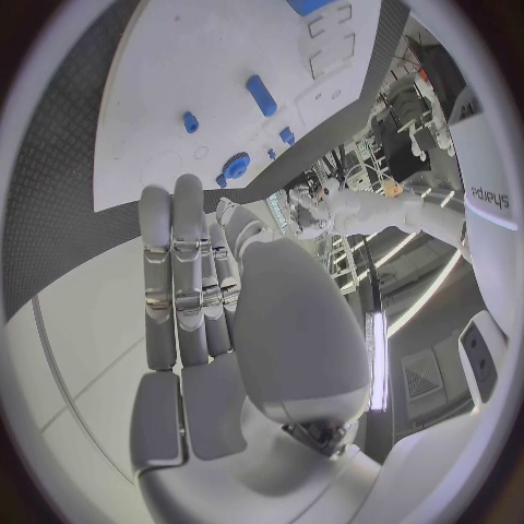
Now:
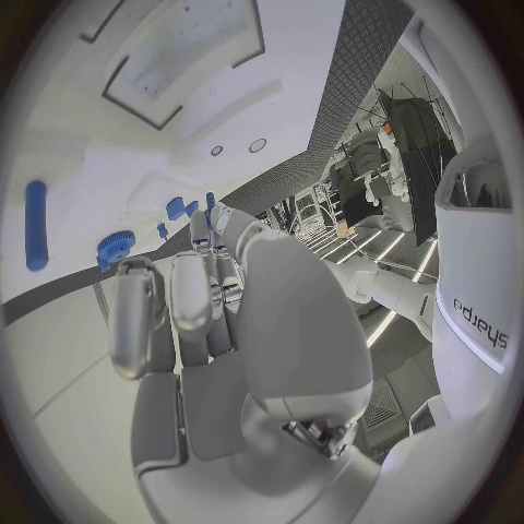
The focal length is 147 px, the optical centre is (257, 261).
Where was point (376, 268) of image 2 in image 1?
[421, 200]
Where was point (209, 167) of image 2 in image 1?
[310, 107]
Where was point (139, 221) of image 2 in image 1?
[259, 144]
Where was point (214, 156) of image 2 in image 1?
[316, 100]
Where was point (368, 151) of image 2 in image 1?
[407, 99]
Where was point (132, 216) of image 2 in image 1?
[258, 137]
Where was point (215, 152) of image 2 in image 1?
[317, 97]
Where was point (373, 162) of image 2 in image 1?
[413, 111]
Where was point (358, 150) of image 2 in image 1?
[397, 98]
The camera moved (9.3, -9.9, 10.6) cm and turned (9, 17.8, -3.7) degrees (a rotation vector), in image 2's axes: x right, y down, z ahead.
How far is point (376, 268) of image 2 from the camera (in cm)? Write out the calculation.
Same point in image 1: (421, 200)
Lens distortion: too large to triangulate
Estimated depth ≈ 36.4 cm
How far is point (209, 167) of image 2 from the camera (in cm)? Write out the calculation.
Same point in image 1: (310, 107)
Lens distortion: too large to triangulate
Estimated depth ≈ 14.6 cm
